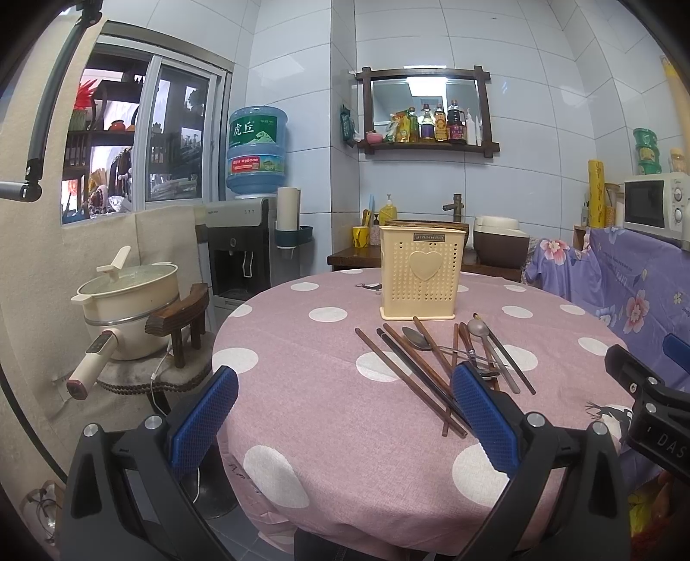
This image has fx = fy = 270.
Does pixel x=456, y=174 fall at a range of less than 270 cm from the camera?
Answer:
yes
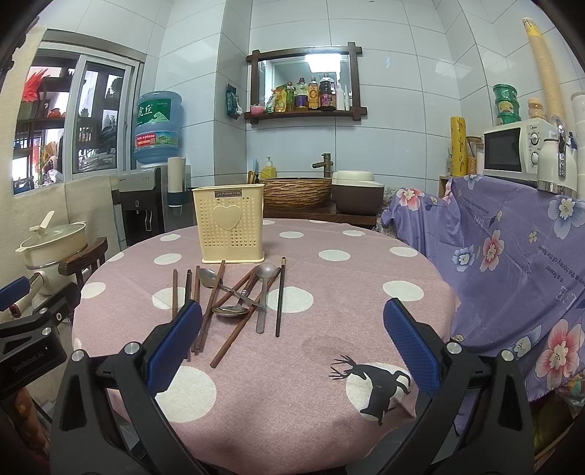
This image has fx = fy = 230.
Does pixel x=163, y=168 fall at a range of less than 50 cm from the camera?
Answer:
no
